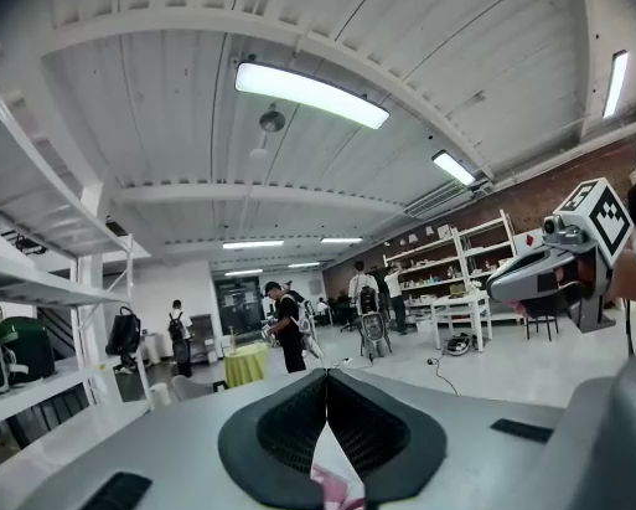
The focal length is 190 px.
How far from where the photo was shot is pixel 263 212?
340.1cm

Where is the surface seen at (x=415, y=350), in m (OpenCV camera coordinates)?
(1.644, 1.572, 2.654)

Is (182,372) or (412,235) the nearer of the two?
(182,372)

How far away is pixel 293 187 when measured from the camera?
9.358 feet

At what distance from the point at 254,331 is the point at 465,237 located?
635.3 centimetres

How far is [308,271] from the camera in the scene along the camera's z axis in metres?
5.98

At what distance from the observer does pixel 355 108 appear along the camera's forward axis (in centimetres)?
128.3

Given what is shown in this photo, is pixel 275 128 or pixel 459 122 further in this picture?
pixel 459 122

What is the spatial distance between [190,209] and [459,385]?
4.27 m

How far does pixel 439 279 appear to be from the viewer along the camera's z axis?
360.2 centimetres

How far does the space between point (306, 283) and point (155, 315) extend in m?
4.34

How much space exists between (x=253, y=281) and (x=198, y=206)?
12.406ft

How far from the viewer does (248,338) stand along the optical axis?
547.9 cm

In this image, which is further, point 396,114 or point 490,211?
point 490,211

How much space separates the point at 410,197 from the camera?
378.5cm

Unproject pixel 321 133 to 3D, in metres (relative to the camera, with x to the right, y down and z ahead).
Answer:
(0.035, -1.364, 1.938)

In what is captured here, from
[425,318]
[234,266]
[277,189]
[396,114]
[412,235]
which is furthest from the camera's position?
[234,266]

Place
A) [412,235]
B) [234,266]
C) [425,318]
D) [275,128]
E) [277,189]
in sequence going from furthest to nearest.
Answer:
1. [234,266]
2. [412,235]
3. [425,318]
4. [277,189]
5. [275,128]

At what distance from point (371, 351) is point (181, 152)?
12.591ft

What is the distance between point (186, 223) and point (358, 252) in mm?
4557

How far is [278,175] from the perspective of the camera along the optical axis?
2.51m

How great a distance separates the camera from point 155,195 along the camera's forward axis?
1881 millimetres

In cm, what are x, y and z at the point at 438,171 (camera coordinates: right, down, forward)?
(209.8, -152.0, 287.7)
